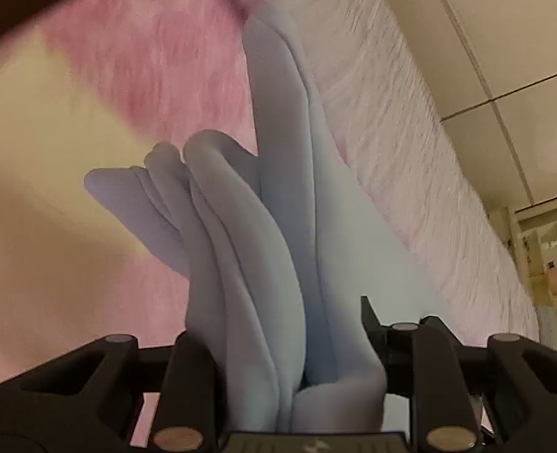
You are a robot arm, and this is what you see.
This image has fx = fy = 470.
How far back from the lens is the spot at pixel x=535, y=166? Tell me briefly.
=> Close to 230.2 cm.
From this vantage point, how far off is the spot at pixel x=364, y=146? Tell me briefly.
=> I'd say 87.2 cm.
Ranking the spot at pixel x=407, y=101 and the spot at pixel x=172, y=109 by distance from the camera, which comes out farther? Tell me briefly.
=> The spot at pixel x=407, y=101 is more distant.
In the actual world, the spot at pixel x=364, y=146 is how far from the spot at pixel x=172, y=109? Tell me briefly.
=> Roughly 44.5 cm in a straight line.
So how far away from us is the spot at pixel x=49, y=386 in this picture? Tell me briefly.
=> About 7.9 cm from the camera.
